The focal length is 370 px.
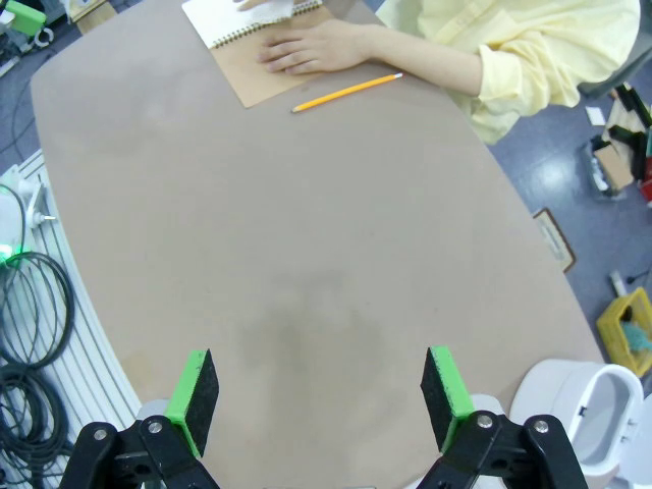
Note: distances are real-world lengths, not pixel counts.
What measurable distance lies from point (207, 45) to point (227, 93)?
0.352ft

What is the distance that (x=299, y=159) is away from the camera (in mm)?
479

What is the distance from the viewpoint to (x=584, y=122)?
1.616 metres

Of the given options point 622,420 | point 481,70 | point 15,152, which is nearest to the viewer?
point 622,420

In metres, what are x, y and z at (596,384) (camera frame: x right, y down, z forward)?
(0.373, 0.182, 0.391)

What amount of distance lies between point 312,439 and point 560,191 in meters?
1.682

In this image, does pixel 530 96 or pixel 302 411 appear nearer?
pixel 302 411

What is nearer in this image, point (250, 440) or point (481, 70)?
point (250, 440)

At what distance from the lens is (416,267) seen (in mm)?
463

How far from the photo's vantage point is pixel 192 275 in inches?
17.47

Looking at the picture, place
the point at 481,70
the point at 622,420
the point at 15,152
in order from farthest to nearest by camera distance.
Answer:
the point at 15,152, the point at 481,70, the point at 622,420

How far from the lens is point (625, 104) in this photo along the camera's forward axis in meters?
1.647

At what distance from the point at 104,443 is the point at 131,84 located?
0.574 m

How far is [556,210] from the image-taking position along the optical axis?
1.506 m

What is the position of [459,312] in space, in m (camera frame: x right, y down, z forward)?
(0.174, 0.077, 0.457)

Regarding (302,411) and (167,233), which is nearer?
(302,411)

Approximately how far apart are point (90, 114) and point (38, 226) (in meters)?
0.276

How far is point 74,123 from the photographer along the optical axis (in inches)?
18.53

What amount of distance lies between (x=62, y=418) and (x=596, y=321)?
6.564ft

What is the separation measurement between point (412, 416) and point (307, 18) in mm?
614

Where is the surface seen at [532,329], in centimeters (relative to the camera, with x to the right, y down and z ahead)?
(29.0, 10.8, 45.9)

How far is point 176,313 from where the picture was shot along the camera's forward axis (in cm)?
43.4

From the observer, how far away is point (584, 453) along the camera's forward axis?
0.361 metres
